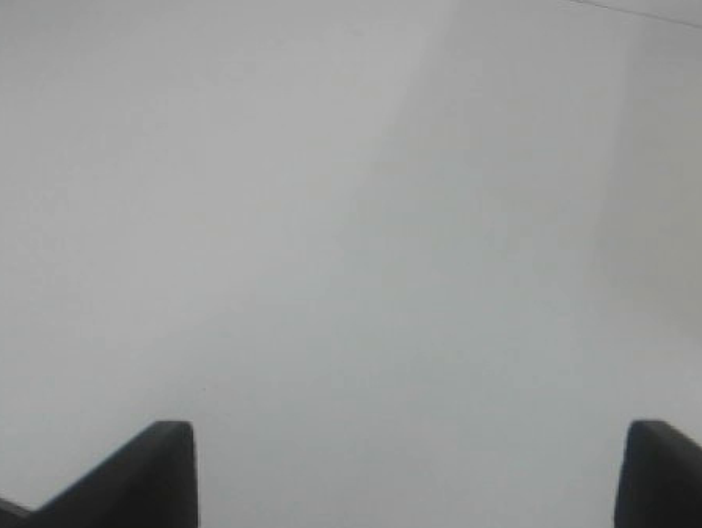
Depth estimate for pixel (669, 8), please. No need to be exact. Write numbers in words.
Six hundred sixty-one millimetres.
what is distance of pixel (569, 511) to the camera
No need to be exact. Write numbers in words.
Three hundred seventy millimetres.
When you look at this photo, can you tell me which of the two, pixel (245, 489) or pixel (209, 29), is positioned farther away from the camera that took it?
Pixel (209, 29).
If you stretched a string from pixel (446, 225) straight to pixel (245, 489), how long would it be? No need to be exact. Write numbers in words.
Two hundred five millimetres.
